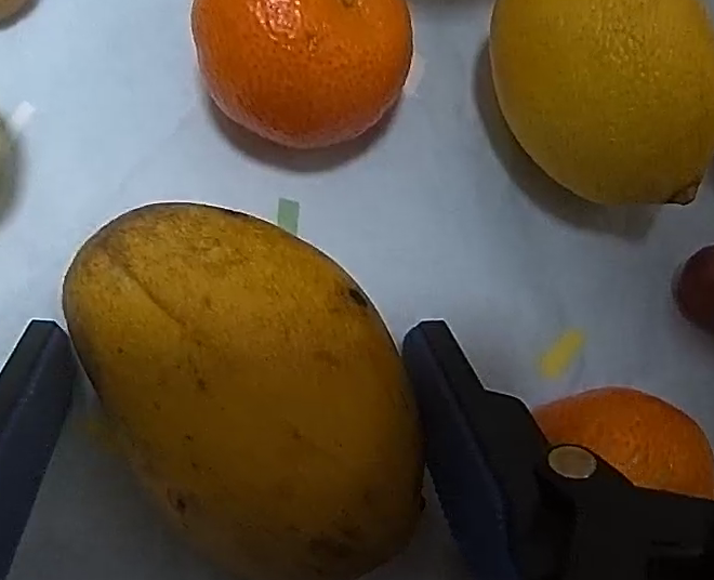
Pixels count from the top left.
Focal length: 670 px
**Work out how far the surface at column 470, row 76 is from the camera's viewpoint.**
I'd say 15.7 cm.

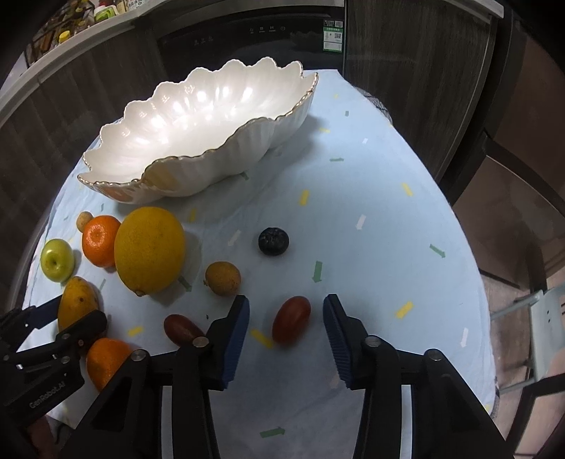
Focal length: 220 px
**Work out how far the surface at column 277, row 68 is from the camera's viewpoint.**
I'd say 22.3 cm.

